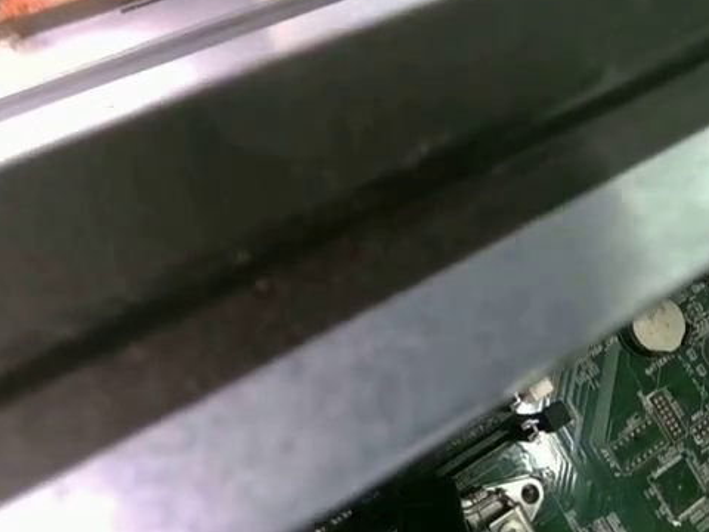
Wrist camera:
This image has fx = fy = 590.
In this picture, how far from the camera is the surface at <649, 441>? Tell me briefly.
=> Close to 18.1 cm.
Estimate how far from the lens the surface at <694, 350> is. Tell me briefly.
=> It's roughly 19.1 cm from the lens.
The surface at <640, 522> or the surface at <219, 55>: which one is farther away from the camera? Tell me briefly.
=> The surface at <219, 55>, I'd say.
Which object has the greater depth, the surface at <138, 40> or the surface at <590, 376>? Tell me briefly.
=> That would be the surface at <138, 40>.
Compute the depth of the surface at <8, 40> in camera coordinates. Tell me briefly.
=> Estimated at 20.2 cm.
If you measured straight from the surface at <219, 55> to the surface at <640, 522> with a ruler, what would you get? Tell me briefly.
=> I'd say 21.1 cm.
